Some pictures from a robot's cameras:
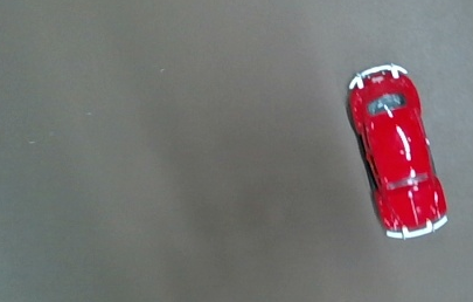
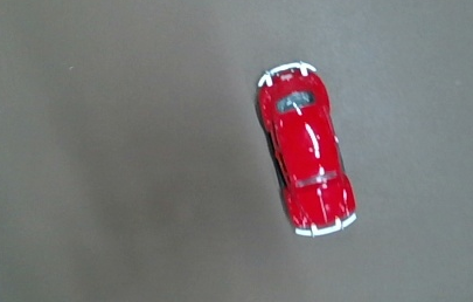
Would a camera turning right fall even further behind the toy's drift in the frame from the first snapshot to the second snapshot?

Yes.

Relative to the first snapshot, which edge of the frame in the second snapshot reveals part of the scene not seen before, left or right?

Right.

